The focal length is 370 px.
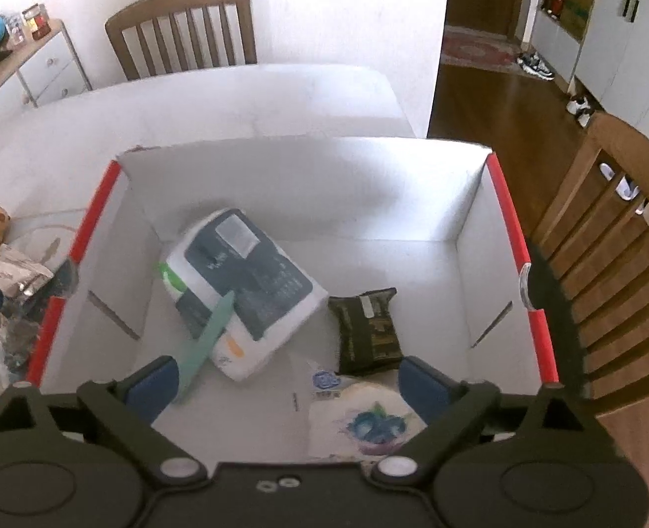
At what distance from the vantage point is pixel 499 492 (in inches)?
1.83

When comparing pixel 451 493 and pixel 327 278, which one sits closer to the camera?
pixel 451 493

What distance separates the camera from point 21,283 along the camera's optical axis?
26.0 centimetres

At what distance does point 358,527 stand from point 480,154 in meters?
0.265

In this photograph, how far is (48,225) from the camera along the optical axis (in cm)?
32.7

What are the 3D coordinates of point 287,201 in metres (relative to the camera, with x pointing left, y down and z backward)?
(0.029, -0.049, -0.287)

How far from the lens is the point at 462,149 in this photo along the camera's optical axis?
9.81 inches

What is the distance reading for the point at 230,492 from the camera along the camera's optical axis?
1.93 inches

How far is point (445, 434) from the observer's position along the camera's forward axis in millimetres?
68

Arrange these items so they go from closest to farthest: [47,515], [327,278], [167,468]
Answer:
[47,515], [167,468], [327,278]

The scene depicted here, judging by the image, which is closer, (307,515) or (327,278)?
(307,515)

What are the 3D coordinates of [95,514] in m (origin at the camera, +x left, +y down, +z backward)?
(0.033, 0.037, -0.037)

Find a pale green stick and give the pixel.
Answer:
(209, 332)

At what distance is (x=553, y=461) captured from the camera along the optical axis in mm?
52

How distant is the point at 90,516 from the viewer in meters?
0.036

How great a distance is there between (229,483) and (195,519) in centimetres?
1.0

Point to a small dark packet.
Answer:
[365, 327]

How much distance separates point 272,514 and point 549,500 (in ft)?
0.146

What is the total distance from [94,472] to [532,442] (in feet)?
0.270

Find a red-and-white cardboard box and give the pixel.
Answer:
[506, 213]
